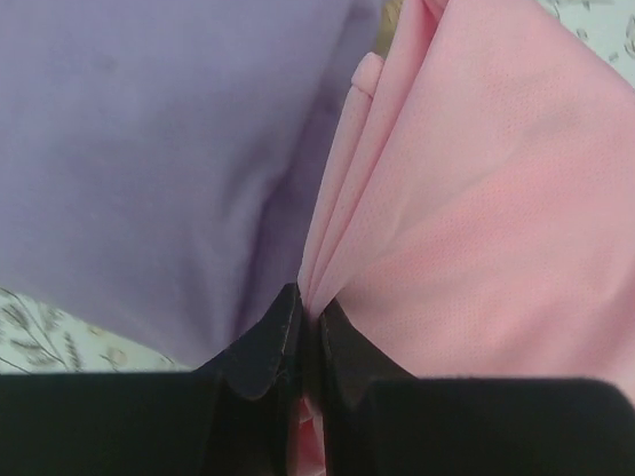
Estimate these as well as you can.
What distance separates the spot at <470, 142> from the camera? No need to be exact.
The spot at <470, 142> appears at a camera distance of 6 in.
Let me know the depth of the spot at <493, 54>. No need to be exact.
The camera sees the spot at <493, 54> at a depth of 6 in.
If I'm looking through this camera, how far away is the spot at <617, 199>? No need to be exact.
Looking through the camera, the spot at <617, 199> is about 6 in away.
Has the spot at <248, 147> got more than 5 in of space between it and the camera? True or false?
true
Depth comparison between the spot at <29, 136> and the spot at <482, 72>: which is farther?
Between the spot at <29, 136> and the spot at <482, 72>, the one lying at greater depth is the spot at <29, 136>.
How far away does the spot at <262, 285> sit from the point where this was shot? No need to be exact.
The distance from the camera to the spot at <262, 285> is 7 in.
